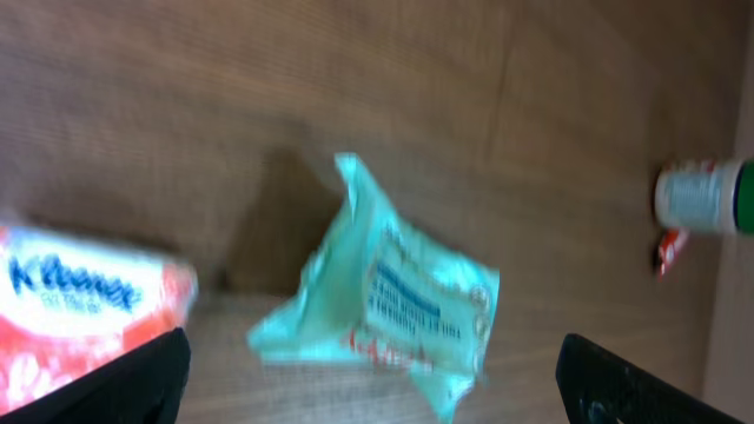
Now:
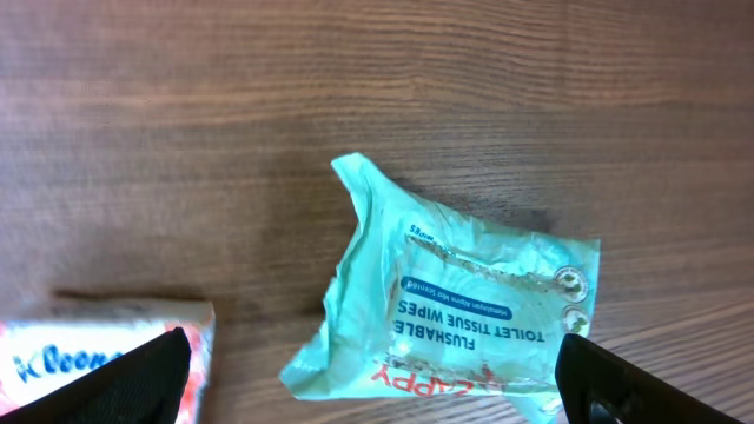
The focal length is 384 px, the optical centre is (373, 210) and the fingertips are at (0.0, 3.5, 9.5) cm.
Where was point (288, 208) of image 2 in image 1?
[275, 192]
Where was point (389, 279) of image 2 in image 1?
[369, 261]
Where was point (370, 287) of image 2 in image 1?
[353, 264]
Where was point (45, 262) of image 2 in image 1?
[25, 180]
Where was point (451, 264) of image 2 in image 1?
[406, 263]
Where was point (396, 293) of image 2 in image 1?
[372, 274]
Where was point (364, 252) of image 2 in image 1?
[350, 236]
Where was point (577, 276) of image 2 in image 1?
[485, 294]
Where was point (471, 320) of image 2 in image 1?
[414, 310]
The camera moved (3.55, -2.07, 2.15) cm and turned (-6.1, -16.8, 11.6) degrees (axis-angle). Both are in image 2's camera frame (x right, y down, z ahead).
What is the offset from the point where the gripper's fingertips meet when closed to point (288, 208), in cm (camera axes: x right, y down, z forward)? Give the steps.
Match in image 1: (275, 192)
Lens distortion: small
With the camera's turn undone = (275, 192) rotated by (6.1, 16.8, -11.6) degrees = (383, 160)
Disparity in x = 383 - 288 = 95 px
Pixels from centre = 383 - 373 = 10 px
Depth = (focal length * move right - pixels from centre * move ahead) / disparity = (384 * 3.55 - 10 * 2.15) / 95 = (1363.2 - 21.5) / 95 = 1341.7 / 95 = 14.1 cm
Right of the camera = (x - centre x) * depth / focal length = (288 - 373) * 14.1 / 384 = -3.1 cm
Down from the camera = (y - centre y) * depth / focal length = (208 - 210) * 14.1 / 384 = -0.1 cm
Offset = (right, down, depth) - fingertips = (-3.1, -0.1, 14.1) - (0.0, 3.5, 9.5) = (-3.1, -3.6, 4.6) cm
Would the fingertips close on that exact spot? no
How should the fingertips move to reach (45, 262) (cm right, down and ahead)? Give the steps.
Match in image 1: (25, 180)
Lens distortion: small
With the camera's turn undone = (25, 180) rotated by (6.1, 16.8, -11.6) degrees = (187, 196)
Disparity in x = 187 - 45 = 142 px
Pixels from centre = 187 - 373 = -186 px
Depth = (focal length * move right - pixels from centre * move ahead) / disparity = (384 * 3.55 - (-186) * 2.15) / 142 = (1363.2 - (-399.9)) / 142 = 1763.1 / 142 = 12.4 cm
Right of the camera ~ -10.8 cm
Down from the camera ~ 1.7 cm
Offset = (right, down, depth) - fingertips = (-10.8, 1.7, 12.4) - (0.0, 3.5, 9.5) = (-10.8, -1.8, 2.9) cm
Would the fingertips close on that exact spot? no
